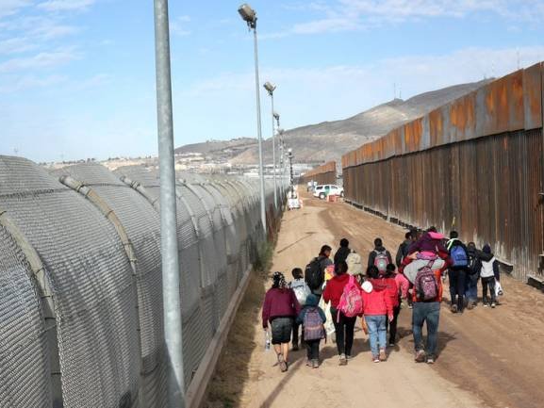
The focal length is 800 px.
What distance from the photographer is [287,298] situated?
1140 centimetres

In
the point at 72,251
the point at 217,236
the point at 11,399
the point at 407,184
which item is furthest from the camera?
the point at 407,184

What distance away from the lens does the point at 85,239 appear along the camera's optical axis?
4981 mm

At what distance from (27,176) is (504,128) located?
1776 centimetres

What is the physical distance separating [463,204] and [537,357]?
1496 cm

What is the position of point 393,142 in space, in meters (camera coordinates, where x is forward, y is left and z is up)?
(43.55, -6.63, 3.34)

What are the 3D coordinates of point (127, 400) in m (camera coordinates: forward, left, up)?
(5.47, 0.98, -1.34)

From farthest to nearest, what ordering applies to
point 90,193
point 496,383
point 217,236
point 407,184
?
point 407,184 → point 217,236 → point 496,383 → point 90,193

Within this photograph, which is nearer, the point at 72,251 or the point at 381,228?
the point at 72,251

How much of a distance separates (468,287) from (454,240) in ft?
4.24

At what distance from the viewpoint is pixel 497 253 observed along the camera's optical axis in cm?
2202

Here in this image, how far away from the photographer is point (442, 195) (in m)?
30.1

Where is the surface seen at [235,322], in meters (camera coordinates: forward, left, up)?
(15.05, 0.69, -2.23)

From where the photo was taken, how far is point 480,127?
23243 millimetres

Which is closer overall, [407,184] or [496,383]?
[496,383]

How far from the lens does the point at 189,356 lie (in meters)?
8.77

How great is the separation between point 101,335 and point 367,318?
7.56 metres

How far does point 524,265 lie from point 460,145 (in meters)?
7.91

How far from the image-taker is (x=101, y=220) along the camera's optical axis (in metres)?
5.78

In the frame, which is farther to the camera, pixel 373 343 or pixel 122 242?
pixel 373 343

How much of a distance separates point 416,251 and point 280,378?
3.27 meters

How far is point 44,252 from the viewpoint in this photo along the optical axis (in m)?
4.11

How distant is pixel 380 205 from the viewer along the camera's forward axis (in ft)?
168
